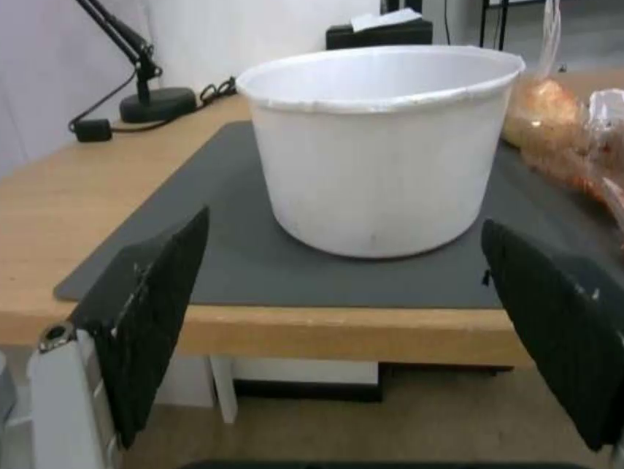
further back: the spot at <610, 292> or the spot at <394, 64>: the spot at <394, 64>
depth difference (the spot at <144, 109> farther than the spot at <147, 225>): 12 inches
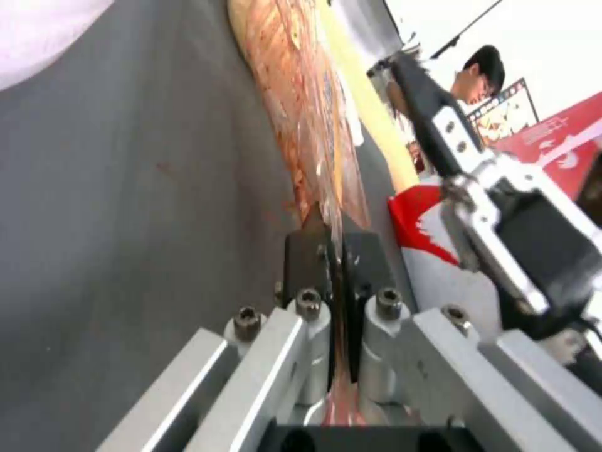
further back: the spot at <113, 229> or the spot at <13, 260>: the spot at <113, 229>
depth difference (the spot at <590, 252> farther than the spot at <39, 408>): 2 inches
